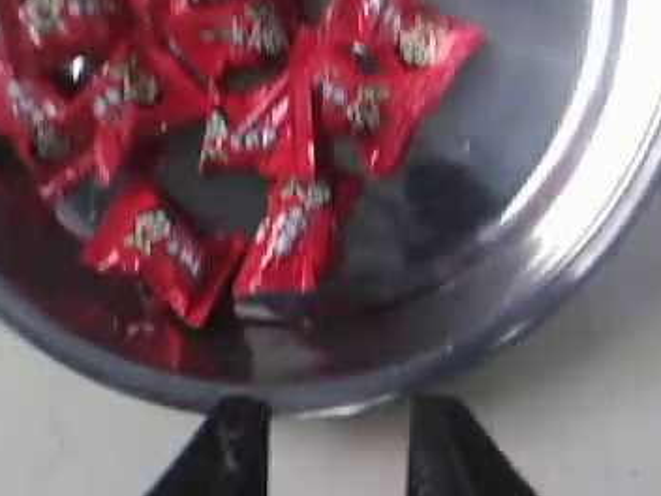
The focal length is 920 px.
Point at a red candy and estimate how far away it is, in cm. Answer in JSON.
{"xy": [143, 241], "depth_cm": 26.6}
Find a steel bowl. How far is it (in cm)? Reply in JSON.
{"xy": [539, 160], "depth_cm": 26.4}
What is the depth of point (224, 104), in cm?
26.5
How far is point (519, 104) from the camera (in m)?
0.27
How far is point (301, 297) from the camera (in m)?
0.27
